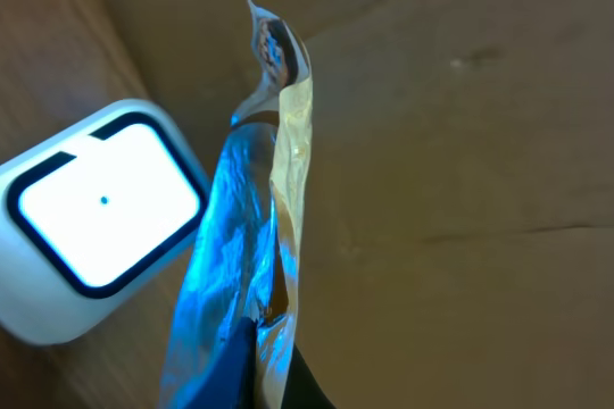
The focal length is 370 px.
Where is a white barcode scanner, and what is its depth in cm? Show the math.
Position in the image: (65, 227)
Endpoints: (26, 151), (120, 303)
Span in pixels = √((120 − 26)² + (303 − 151)²) = 179 px
Actual span ≈ 8.5 cm
Distance = focal length × actual span / span in pixels = 370 × 8.5 / 179 = 17.6 cm
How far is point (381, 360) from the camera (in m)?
0.310
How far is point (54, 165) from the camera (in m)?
0.173
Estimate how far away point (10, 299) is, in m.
0.180
